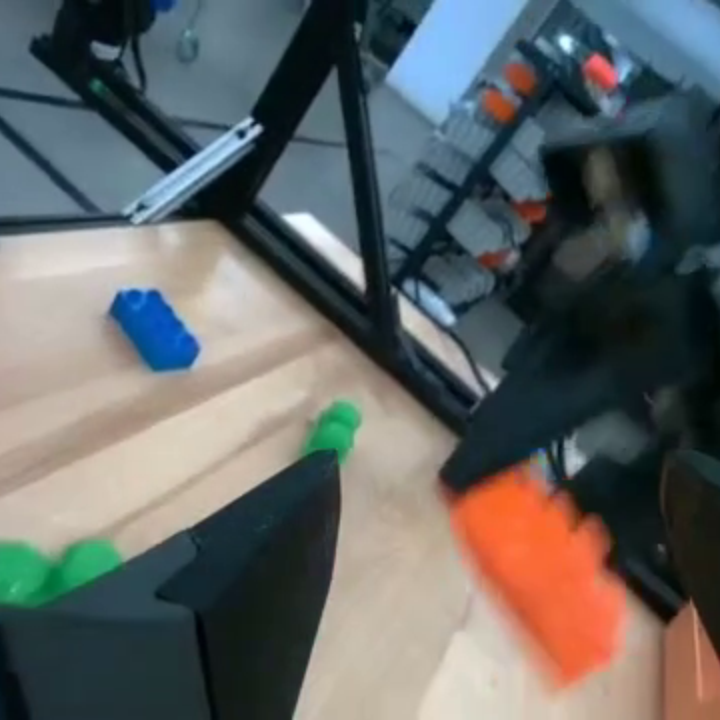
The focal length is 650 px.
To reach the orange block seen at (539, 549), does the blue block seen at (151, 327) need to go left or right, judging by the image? right
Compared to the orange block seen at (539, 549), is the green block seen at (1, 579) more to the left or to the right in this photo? left
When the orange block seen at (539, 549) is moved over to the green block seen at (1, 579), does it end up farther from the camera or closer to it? farther
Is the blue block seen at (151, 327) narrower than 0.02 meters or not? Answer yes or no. No.
